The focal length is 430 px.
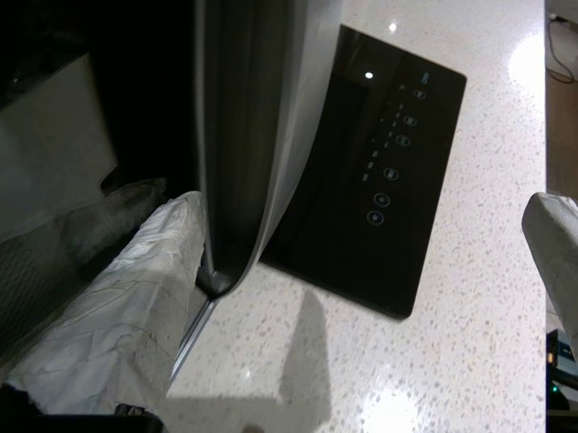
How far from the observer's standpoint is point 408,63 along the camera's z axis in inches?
16.84

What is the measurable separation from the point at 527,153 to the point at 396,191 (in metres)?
0.160

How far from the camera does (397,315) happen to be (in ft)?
0.880

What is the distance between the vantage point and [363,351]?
10.17 inches

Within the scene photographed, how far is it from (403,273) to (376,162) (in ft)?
0.332

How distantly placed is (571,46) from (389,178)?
2.465 metres

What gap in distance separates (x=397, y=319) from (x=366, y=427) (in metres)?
0.070

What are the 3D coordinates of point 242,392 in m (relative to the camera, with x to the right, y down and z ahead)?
(-0.025, 0.096, 0.233)

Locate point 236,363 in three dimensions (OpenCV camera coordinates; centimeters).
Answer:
(-2.9, 8.3, 24.2)

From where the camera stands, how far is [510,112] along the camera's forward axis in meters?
0.421

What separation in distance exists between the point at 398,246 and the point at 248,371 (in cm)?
13.3

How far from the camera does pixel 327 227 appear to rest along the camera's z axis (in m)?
0.300

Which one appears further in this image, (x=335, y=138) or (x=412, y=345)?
(x=335, y=138)

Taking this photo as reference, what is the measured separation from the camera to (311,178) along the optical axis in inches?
12.79

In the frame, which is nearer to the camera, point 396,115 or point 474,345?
point 474,345

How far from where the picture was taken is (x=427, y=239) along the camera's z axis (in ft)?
1.000

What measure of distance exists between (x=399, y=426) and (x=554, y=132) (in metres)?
1.951

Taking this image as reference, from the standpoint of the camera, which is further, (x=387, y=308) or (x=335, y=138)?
(x=335, y=138)

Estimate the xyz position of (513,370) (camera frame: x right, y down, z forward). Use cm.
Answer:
(14.7, 10.1, 26.3)

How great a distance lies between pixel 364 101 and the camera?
1.259 feet

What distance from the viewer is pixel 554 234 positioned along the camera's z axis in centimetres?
9.8
